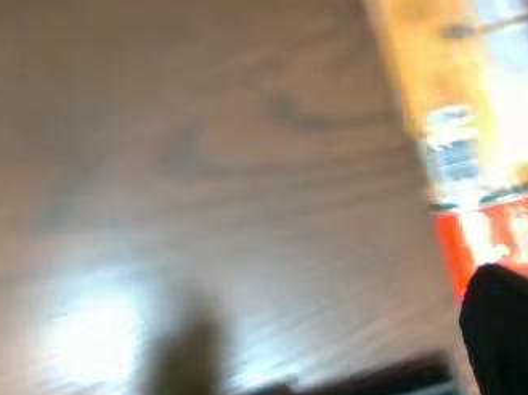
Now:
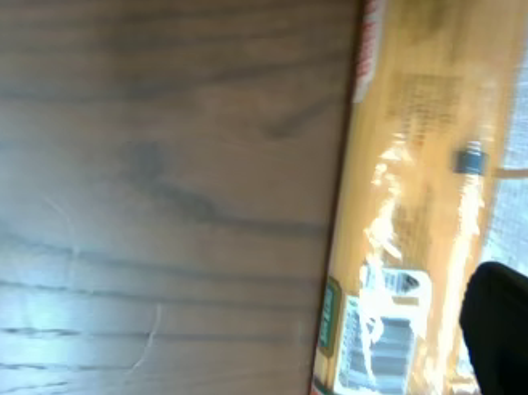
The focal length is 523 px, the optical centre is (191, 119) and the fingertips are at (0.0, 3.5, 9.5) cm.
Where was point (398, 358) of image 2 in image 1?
[473, 163]
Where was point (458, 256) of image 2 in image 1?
[484, 85]
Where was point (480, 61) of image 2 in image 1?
out of view
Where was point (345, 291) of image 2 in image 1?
[419, 138]
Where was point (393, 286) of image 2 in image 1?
[449, 119]
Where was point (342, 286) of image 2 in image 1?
[415, 136]
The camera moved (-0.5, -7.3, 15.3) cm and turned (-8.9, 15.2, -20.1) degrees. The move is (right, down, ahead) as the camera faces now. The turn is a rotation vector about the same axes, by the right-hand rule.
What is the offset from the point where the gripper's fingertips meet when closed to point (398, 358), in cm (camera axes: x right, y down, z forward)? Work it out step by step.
Same point in image 1: (473, 163)
Lens distortion: small
Corrected for the turn = (473, 163) rotated by (8.9, -15.2, 20.1) degrees = (298, 144)
Shift in y = 144 − 358 = -214 px
Pixels from centre = 144 − 119 = 25 px
Depth = (focal length × move down − pixels from centre × move ahead) / shift = (523 × (-7.3) − 25 × 15.3) / (-214) = (-3817.9 − 382.5) / (-214) = -4200.4 / (-214) = 19.6 cm
Right of the camera ≈ 7.9 cm
Down from the camera ≈ 9.1 cm
Offset = (right, down, depth) − fingertips = (7.9, 9.1, 19.6) − (0.0, 3.5, 9.5) = (7.9, 5.6, 10.1) cm
Between the fingers? no
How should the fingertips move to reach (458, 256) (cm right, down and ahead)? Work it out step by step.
Same point in image 1: (484, 85)
Lens distortion: small
Corrected for the turn = (484, 85) rotated by (8.9, -15.2, 20.1) degrees = (334, 82)
Shift in y = 82 − 256 = -174 px
Pixels from centre = 82 − 119 = -37 px
Depth = (focal length × move down − pixels from centre × move ahead) / shift = (523 × (-7.3) − (-37) × 15.3) / (-174) = (-3817.9 − (-566.1)) / (-174) = -3251.8 / (-174) = 18.7 cm
Right of the camera = (x − centre x) × depth / focal length = (458 − 191) × 18.7 / 523 = 9.5 cm
Down from the camera = (y − centre y) × depth / focal length = (256 − 119) × 18.7 / 523 = 4.9 cm
Offset = (right, down, depth) − fingertips = (9.5, 4.9, 18.7) − (0.0, 3.5, 9.5) = (9.5, 1.4, 9.2) cm
Between the fingers? no
